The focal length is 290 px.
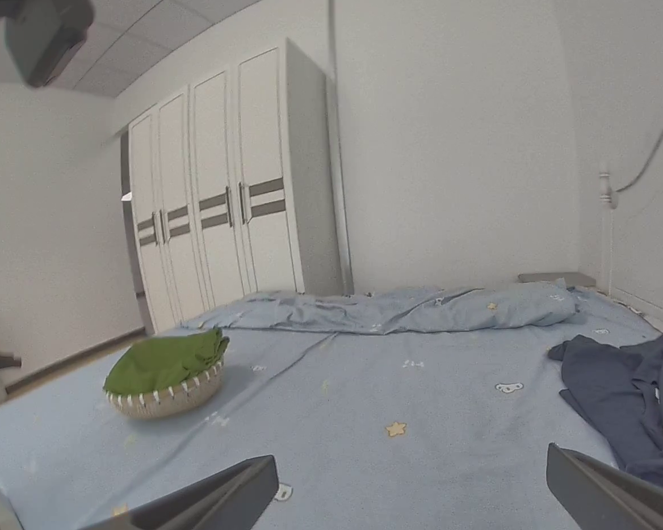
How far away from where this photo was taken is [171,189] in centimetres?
208.4

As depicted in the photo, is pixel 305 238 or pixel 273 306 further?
pixel 305 238

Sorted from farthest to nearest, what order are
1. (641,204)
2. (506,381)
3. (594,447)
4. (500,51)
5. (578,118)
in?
(500,51)
(578,118)
(641,204)
(506,381)
(594,447)

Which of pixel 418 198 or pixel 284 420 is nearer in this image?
pixel 284 420

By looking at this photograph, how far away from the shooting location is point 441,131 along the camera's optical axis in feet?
5.729

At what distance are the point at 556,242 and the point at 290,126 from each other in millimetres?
1724

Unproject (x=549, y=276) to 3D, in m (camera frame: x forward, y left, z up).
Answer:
(1.398, -1.244, -0.026)

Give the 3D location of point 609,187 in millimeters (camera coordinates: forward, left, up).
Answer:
(892, -1139, 390)

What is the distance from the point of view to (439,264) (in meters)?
1.825

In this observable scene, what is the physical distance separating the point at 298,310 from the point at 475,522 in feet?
3.200

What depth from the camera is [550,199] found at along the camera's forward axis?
4.857 feet

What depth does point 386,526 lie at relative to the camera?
231 millimetres

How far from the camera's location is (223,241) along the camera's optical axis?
6.256 ft

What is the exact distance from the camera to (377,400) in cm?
49.9

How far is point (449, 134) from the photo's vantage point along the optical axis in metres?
1.726

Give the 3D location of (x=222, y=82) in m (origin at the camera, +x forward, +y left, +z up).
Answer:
(1.799, 0.742, 1.179)

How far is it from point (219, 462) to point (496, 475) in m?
0.397

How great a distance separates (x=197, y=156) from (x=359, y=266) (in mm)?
1335

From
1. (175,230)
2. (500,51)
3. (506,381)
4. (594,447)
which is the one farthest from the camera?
(175,230)

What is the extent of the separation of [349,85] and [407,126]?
21.24 inches

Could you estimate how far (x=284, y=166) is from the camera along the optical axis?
165.8 centimetres

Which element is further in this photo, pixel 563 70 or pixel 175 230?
pixel 175 230

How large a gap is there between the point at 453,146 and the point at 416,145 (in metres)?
0.235
